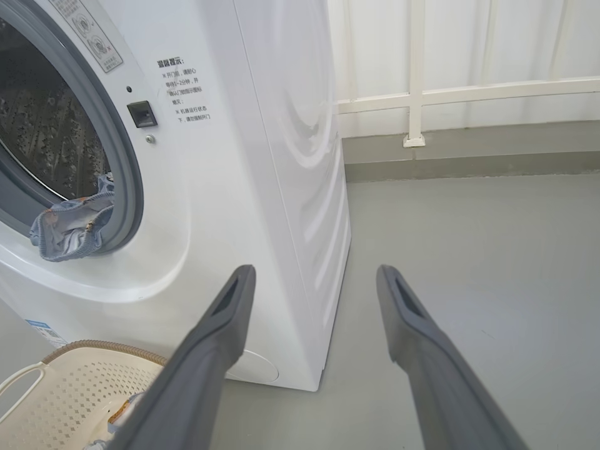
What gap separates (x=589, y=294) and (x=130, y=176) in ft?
2.518

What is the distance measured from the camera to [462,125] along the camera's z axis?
1.042 meters

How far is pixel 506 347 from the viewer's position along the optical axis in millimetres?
494

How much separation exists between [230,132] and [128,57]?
10.7cm

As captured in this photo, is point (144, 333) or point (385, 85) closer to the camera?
point (144, 333)

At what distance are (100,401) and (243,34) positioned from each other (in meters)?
0.657

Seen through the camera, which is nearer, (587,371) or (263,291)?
(263,291)

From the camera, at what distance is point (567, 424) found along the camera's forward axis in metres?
0.388

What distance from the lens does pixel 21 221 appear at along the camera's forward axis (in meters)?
0.430

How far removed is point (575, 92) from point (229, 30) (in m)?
1.065

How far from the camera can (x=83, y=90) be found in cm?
27.7

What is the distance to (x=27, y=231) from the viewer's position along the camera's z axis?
17.28 inches

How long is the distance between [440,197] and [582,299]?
0.434 meters

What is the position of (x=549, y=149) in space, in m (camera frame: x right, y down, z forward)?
(0.734, -0.224, 0.861)

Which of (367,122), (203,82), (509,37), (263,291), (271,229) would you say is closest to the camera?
(203,82)

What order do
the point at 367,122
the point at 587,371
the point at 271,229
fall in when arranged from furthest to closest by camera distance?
the point at 367,122, the point at 587,371, the point at 271,229

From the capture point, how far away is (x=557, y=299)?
54.4 cm

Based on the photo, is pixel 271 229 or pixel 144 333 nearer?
pixel 271 229

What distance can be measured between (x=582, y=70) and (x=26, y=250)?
4.516 ft

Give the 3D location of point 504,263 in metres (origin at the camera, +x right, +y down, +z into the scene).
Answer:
(0.440, 0.083, 0.640)

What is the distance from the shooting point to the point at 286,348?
0.421 metres

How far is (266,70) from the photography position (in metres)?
0.291

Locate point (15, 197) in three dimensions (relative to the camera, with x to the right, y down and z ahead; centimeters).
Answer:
(-42.1, -4.0, 44.6)
